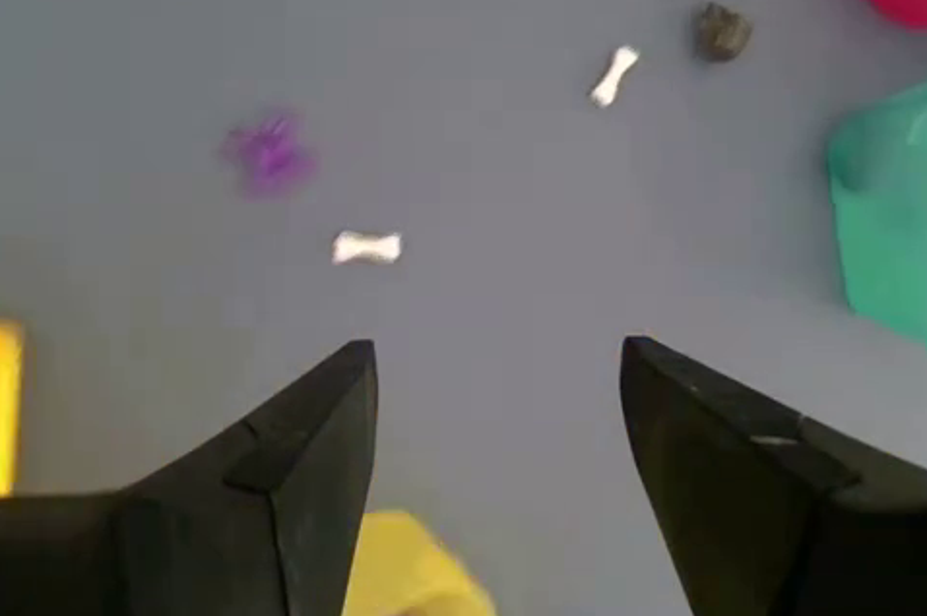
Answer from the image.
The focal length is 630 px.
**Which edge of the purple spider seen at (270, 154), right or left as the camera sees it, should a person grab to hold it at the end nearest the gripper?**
right

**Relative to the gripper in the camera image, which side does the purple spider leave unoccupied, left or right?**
right

